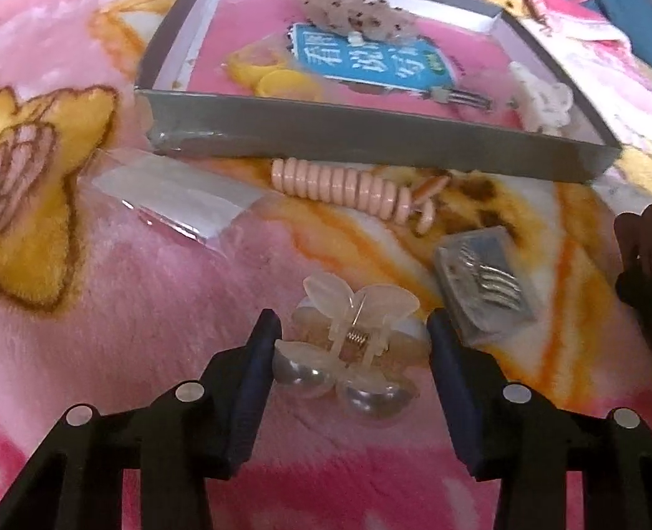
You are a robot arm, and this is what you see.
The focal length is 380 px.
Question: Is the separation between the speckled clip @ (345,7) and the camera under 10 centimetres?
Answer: nope

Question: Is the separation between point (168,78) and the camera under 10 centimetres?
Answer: nope

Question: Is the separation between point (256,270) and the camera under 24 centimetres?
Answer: yep

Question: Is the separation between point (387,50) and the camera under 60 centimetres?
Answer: yep

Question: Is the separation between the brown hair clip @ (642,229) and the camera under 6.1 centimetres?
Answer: nope

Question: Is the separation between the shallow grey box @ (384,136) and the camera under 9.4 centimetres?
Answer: nope

